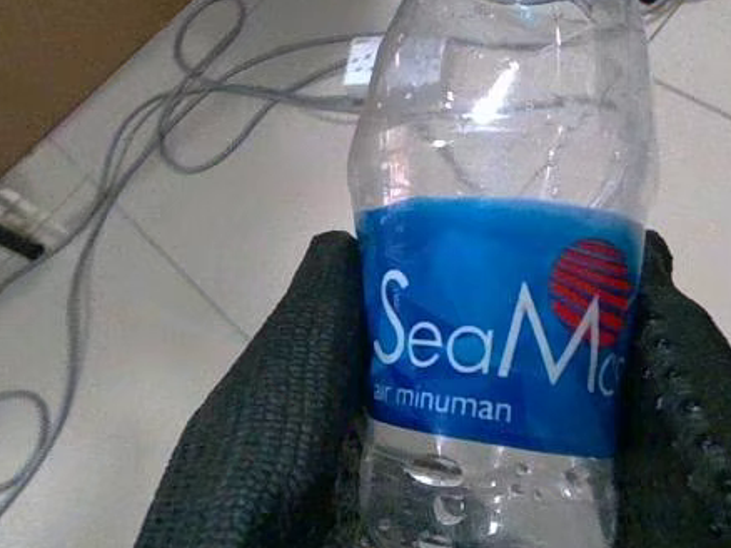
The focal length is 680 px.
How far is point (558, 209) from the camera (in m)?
0.071
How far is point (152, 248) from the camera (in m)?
0.880
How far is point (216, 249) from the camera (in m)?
0.854
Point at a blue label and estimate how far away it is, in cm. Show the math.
Position in the image: (499, 298)
Edge pixels: (366, 301), (626, 338)
Size in pixels = √((626 − 366)² + (338 − 301)²) = 263 px
Real size ≈ 2.9 cm
Distance = focal length × real size ÷ size in pixels = 680 × 2.9 ÷ 263 = 7.5 cm
